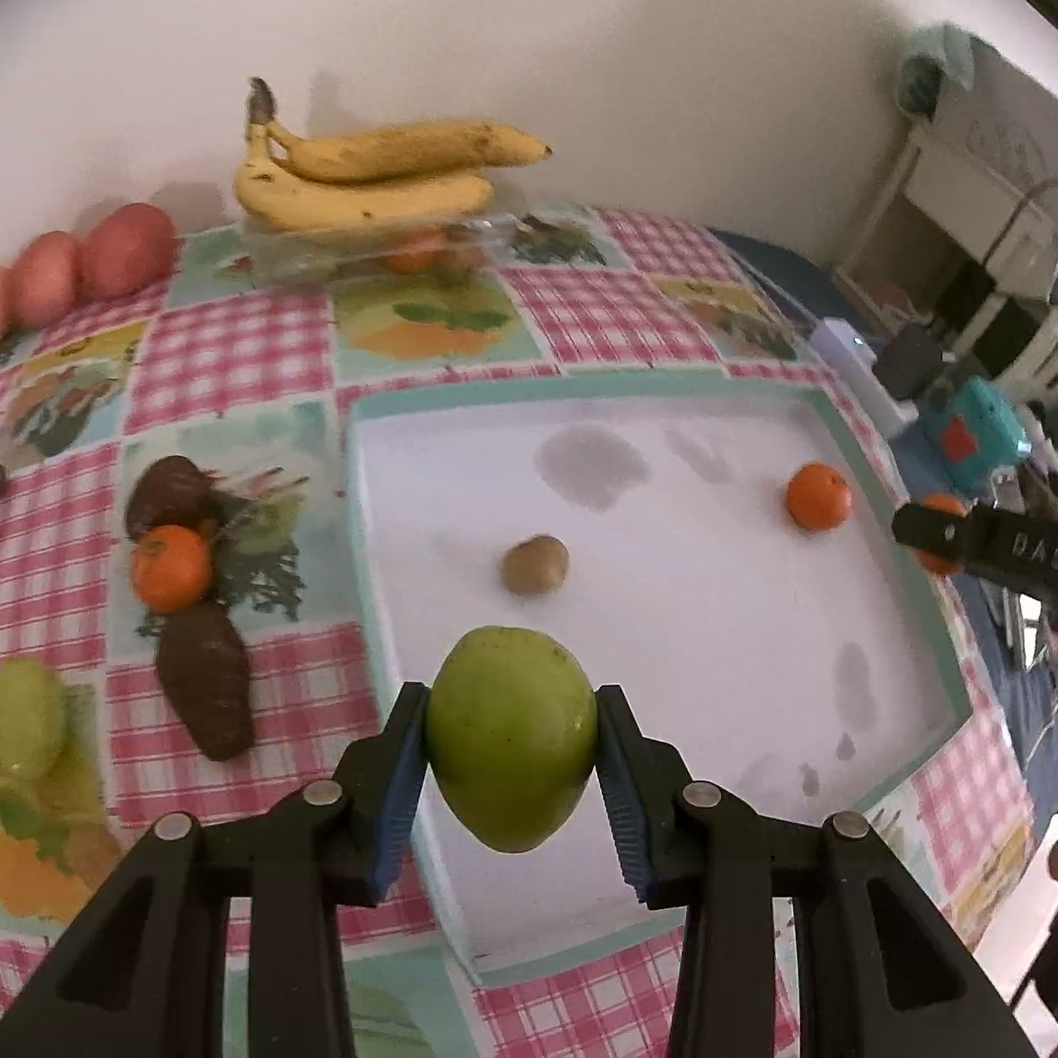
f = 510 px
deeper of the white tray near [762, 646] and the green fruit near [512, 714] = white tray
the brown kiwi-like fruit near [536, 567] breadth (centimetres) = 3
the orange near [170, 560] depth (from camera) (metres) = 0.17
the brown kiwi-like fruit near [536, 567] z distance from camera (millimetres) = 196
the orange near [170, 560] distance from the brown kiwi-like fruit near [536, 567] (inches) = 6
